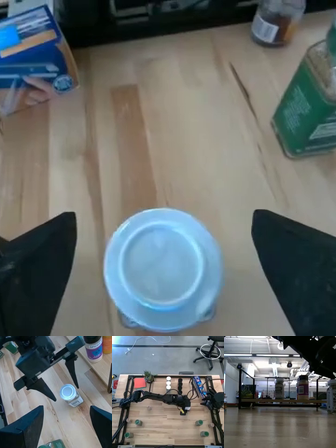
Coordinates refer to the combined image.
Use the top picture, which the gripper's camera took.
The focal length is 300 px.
How far away from the viewer does the white lid at <162, 266> sit?

11.4 cm.

Based on the wrist camera, what up or down move of the end effector aligns it with the white lid at <162, 266>?

1.8 cm down.

